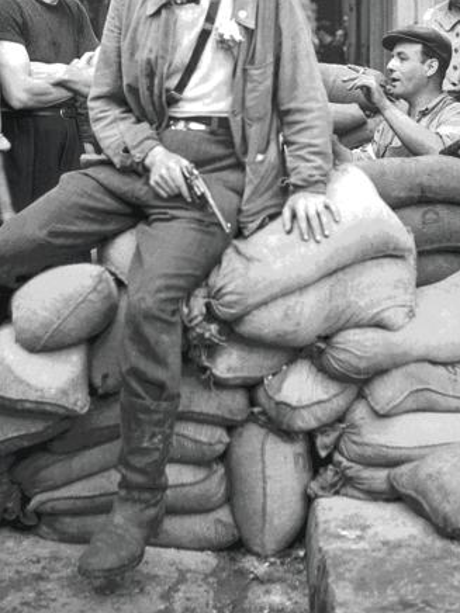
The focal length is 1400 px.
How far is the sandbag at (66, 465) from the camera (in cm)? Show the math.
Opposite edges: (13, 481), (119, 446)
Real span ~ 33.2 cm
Apparent span = sqrt((119 - 13)**2 + (481 - 446)**2) = 112 px
Distance from the camera = focal length * real span / apparent span = 1400 * 33.2 / 112 = 415.0 cm
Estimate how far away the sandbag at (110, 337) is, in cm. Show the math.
Opposite edges: (120, 290), (112, 395)
Real span ~ 30.4 cm
Apparent span = sqrt((120 - 112)**2 + (395 - 290)**2) = 105 px
Distance from the camera = focal length * real span / apparent span = 1400 * 30.4 / 105 = 405.3 cm
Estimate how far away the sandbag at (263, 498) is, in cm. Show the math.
Opposite edges: (263, 426), (263, 557)
Real span ~ 38.8 cm
Apparent span = 557 - 426 = 131 px
Distance from the camera = focal length * real span / apparent span = 1400 * 38.8 / 131 = 414.7 cm
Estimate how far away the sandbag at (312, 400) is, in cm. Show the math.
Opposite edges: (265, 379), (339, 419)
Real span ~ 24.6 cm
Apparent span = sqrt((339 - 265)**2 + (419 - 379)**2) = 84 px
Distance from the camera = focal length * real span / apparent span = 1400 * 24.6 / 84 = 410.0 cm
